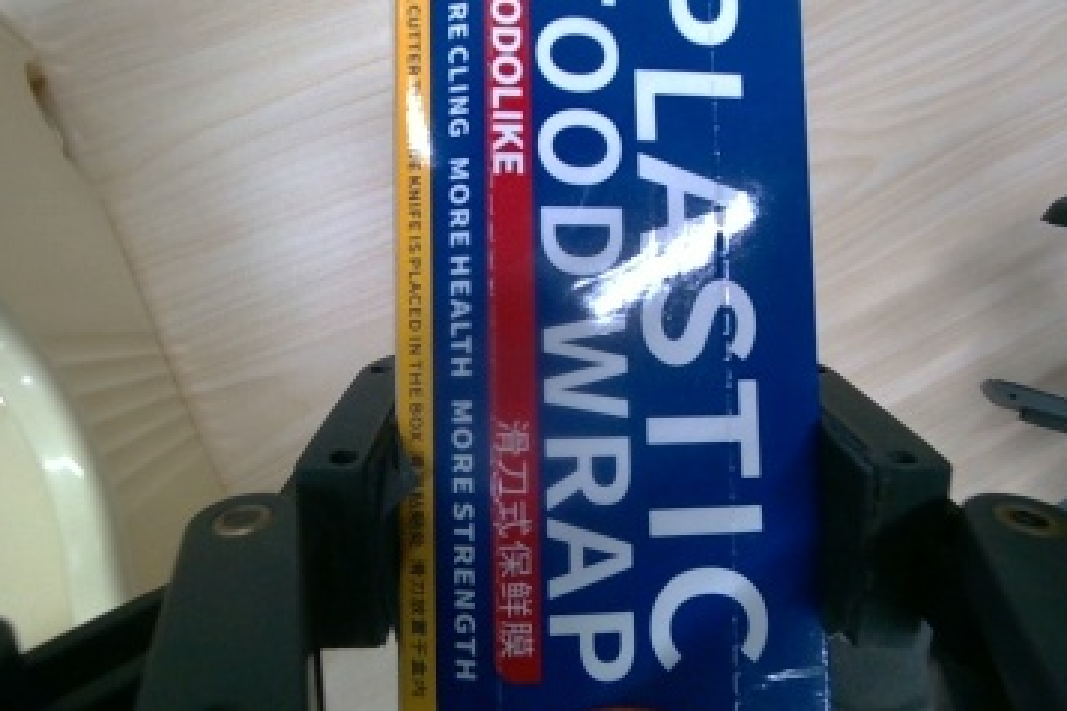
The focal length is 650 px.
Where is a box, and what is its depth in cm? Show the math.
Location: (611, 404)
Edges: (397, 360), (813, 355)
Size in pixels = sqrt((813 - 397)^2 + (360 - 355)^2) = 416 px
Physical size ≈ 5.4 cm
Distance = focal length * physical size / size in pixels = 650 * 5.4 / 416 = 8.4 cm
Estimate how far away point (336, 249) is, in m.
0.292
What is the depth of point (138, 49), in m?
0.267
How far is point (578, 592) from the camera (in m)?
0.081
